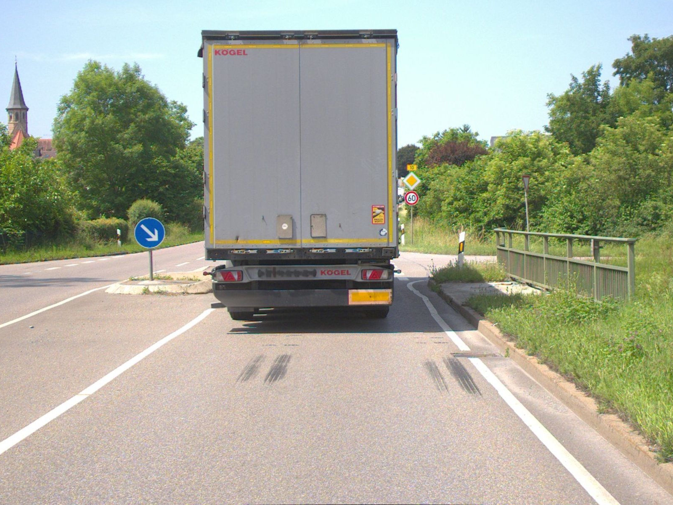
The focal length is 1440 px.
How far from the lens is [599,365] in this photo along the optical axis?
470 inches

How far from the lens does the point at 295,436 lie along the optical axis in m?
10.3

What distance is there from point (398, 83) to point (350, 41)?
2.90ft

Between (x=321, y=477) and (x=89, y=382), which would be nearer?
(x=321, y=477)

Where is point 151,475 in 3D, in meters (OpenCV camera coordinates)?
(-1.11, 1.33, 8.69)

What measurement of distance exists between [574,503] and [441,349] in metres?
8.83

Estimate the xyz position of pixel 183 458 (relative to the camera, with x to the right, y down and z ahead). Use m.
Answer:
(-0.98, 1.31, 9.27)

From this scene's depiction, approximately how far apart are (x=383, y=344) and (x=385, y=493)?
915 cm

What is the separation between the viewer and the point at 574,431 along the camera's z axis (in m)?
10.5

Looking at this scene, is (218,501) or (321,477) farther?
(321,477)

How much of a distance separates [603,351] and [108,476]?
601cm

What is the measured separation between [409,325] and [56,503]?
498 inches

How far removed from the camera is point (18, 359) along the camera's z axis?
15.7 m

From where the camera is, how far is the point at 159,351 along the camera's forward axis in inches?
647

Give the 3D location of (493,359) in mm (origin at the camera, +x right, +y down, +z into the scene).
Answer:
(1692, 1145, 15513)

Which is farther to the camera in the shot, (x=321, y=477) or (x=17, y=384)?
(x=17, y=384)

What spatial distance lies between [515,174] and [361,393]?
51718 mm

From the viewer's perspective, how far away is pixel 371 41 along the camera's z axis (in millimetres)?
18284

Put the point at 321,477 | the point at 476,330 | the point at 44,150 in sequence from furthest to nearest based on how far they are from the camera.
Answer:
the point at 44,150, the point at 476,330, the point at 321,477

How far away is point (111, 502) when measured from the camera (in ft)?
25.9

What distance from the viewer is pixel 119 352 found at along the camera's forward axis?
1649 cm

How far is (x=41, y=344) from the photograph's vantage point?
1742 cm

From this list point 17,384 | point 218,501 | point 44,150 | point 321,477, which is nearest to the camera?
point 218,501
